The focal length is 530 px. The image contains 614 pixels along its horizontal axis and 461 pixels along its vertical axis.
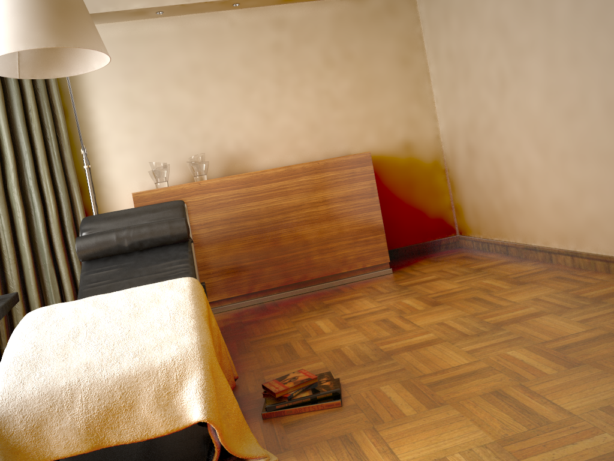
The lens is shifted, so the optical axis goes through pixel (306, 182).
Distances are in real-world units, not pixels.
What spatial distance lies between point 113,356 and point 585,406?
1.37 metres

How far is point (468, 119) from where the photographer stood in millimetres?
3957

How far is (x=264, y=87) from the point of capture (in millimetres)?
4120

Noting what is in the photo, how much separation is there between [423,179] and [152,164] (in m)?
2.16

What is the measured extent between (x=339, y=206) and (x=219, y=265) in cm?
93

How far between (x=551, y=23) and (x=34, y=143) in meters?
3.22

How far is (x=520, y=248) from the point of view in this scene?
3591 mm

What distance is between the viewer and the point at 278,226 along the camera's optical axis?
12.0 ft

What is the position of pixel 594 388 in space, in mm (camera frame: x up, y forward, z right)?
(-633, 1635, 888)

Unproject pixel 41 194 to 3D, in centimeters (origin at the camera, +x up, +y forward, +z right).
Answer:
(-8, 344, -173)

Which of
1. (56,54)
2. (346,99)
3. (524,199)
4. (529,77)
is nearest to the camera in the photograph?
(56,54)

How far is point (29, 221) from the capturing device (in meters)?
3.36

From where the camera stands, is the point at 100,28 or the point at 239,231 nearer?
the point at 239,231

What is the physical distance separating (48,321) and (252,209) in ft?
6.54

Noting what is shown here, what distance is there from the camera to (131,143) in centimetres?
390

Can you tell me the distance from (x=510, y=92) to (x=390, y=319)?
5.57 ft

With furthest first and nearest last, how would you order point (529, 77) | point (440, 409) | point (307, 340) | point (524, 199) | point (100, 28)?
point (100, 28)
point (524, 199)
point (529, 77)
point (307, 340)
point (440, 409)

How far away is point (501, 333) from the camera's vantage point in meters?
2.24

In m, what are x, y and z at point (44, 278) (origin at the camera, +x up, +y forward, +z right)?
(-0.61, 3.36, -1.67)

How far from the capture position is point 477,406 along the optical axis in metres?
1.65

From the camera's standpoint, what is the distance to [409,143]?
4.36 meters

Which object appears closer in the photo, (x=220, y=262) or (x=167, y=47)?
(x=220, y=262)

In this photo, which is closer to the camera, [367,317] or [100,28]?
[367,317]
